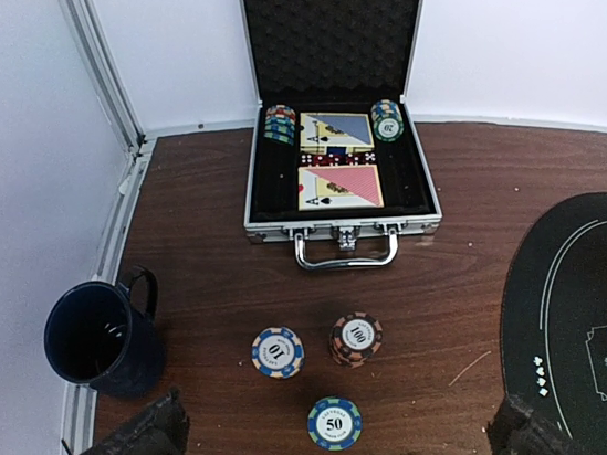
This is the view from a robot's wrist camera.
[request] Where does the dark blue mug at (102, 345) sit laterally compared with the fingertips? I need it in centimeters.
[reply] Left: 23.4 centimeters.
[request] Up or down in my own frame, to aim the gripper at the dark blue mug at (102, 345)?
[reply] Down.
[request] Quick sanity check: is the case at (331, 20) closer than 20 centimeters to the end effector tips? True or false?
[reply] False.
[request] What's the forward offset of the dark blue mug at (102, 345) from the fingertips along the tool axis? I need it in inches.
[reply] 6.6 inches.
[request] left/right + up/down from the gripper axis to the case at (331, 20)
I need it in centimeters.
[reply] Left: 0.9 centimeters, then up: 14.8 centimeters.
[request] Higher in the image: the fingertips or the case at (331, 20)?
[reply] The case at (331, 20).
